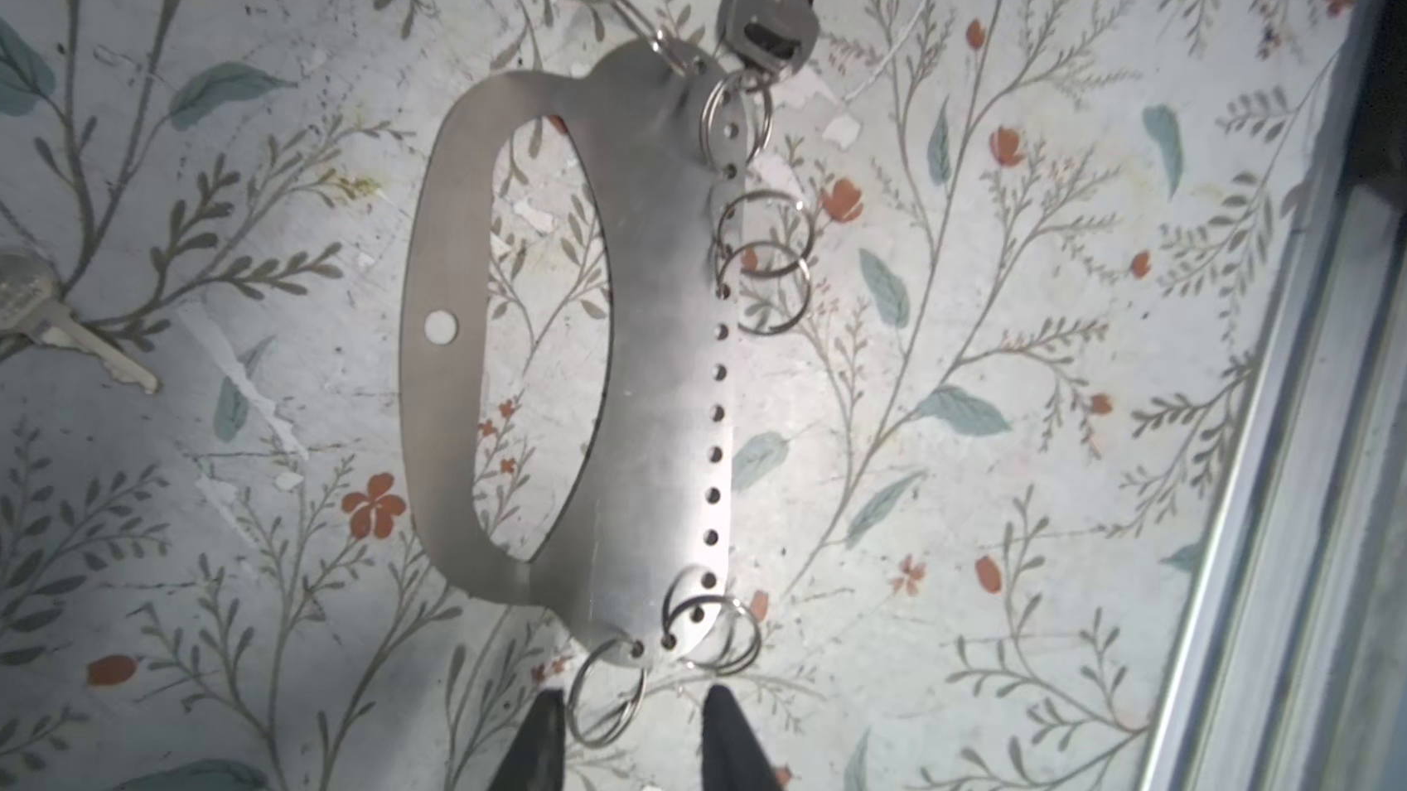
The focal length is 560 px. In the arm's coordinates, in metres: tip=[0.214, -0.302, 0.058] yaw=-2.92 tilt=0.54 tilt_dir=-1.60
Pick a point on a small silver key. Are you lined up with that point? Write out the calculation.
Small silver key: pixel (2, 294)
Going straight down, the gripper lands at: (596, 628)
Gap right in the picture ≈ -0.129 m
Gap up in the picture ≈ 0.074 m
Picture right, in the arm's axes = (cos(yaw), sin(yaw)) = (cos(-2.92), sin(-2.92)) = (-0.976, -0.220)
Picture up, in the arm's axes = (-sin(yaw), cos(yaw)) = (0.220, -0.976)
Move = gap right × picture right + gap up × picture up = -0.129 × (-0.976, -0.220) + 0.074 × (0.220, -0.976) = (0.142, -0.044) m
New position = tip + move = (0.214, -0.302) + (0.142, -0.044) = (0.356, -0.346) m
Length of the move = √(0.142² + (-0.044)²) = 0.149 m
Lined up (within 0.02 m)? 0.149 ≥ 0.02, so no
